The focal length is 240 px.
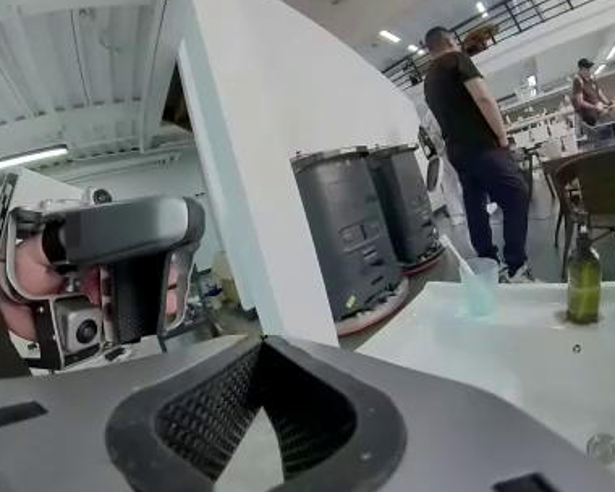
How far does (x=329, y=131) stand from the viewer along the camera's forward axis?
226.7 cm

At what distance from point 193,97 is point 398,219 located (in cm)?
183.6

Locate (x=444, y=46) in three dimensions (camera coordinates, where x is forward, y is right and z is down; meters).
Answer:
(1.120, 0.871, -1.145)

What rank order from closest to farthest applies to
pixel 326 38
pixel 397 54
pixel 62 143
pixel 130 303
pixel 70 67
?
pixel 130 303 → pixel 70 67 → pixel 62 143 → pixel 326 38 → pixel 397 54

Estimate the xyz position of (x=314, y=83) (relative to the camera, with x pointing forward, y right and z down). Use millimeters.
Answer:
(2230, 124, -1676)

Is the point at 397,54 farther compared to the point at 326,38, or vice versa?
the point at 397,54

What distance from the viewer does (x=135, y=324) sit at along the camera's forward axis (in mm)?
147

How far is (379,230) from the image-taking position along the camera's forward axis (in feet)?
4.821

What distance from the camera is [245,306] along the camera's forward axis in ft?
5.991

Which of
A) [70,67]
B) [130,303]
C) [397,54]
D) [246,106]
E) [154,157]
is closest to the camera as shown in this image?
[130,303]

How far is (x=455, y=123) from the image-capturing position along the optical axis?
4.024 ft

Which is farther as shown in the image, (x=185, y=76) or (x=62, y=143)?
(x=62, y=143)

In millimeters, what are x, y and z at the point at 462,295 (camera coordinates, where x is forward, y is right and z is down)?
(525, 350, 115)

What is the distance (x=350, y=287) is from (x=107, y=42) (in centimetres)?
262.8

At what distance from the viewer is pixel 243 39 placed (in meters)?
0.813

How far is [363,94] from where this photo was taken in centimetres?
278.0

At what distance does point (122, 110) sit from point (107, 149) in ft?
4.662

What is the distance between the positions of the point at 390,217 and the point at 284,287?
4.344 feet

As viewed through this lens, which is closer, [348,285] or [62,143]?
[348,285]

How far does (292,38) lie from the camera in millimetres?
2117

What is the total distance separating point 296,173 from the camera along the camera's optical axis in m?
1.286

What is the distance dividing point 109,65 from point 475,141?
2.955 meters

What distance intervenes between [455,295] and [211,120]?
100.1 centimetres
